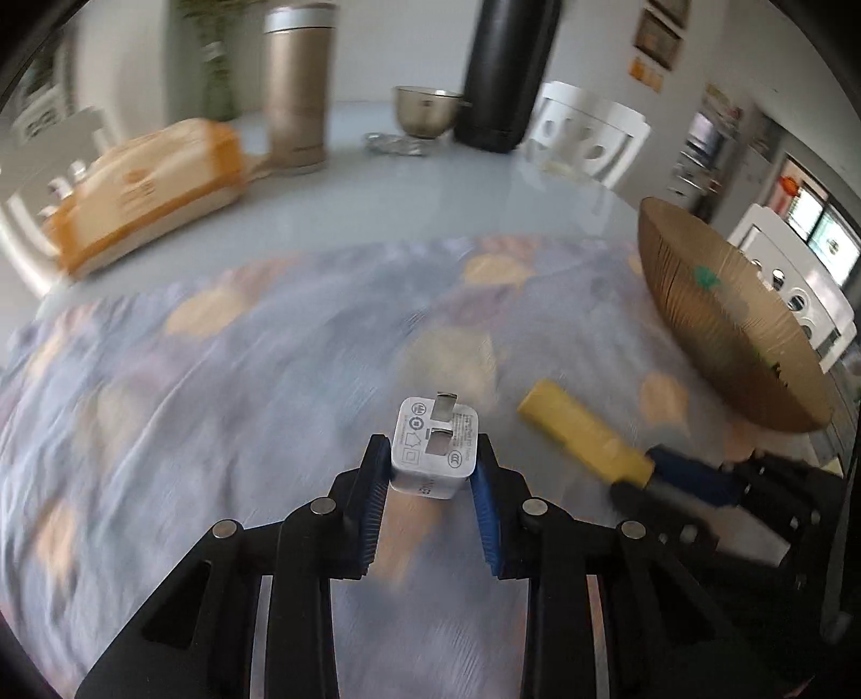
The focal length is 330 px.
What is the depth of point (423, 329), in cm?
17.8
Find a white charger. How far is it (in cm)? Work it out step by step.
Pixel: (435, 445)
Edge pixels: (392, 442), (476, 448)
Apparent size = sqrt((476 - 392)^2 + (448 - 442)^2) = 84 px
True size ≈ 2.7 cm
Distance = focal length * true size / apparent size = 330 * 2.7 / 84 = 10.6 cm
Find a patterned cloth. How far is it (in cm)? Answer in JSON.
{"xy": [156, 416], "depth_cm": 11.7}
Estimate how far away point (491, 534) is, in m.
0.072
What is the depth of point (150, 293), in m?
0.161
